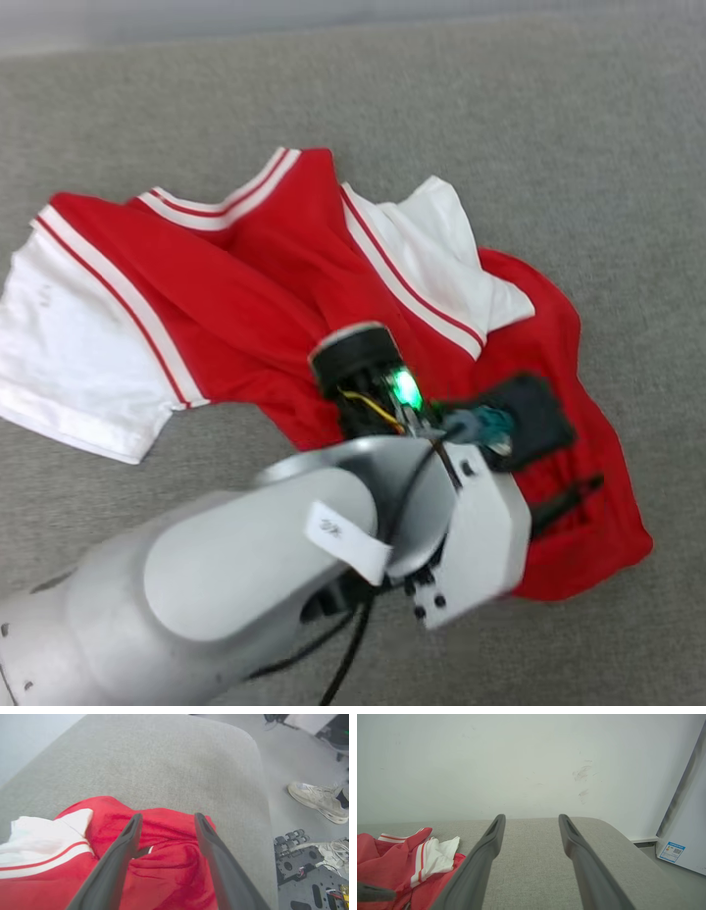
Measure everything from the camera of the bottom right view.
which is nearer, the white wall at (531, 754) or the shirt at (384, 861)
Answer: The shirt.
For this image, determine the depth of point (634, 825).
Answer: 720 millimetres.
I'd like to know the distance between point (634, 825) and the white wall at (531, 754).
Answer: 677 millimetres.
Is it point (519, 725) or point (547, 808) that's closer to the camera?
Answer: Point (519, 725).
Next: point (582, 855) or point (498, 739), which is closer to the camera?
Answer: Point (582, 855).
At what distance from the camera does point (455, 865) appear?
Answer: 224 millimetres.
I'm wondering how far the shirt at (384, 861) is from point (547, 808).
Answer: 547 millimetres.
How far back from the lens is point (476, 853)?
Answer: 72 millimetres.
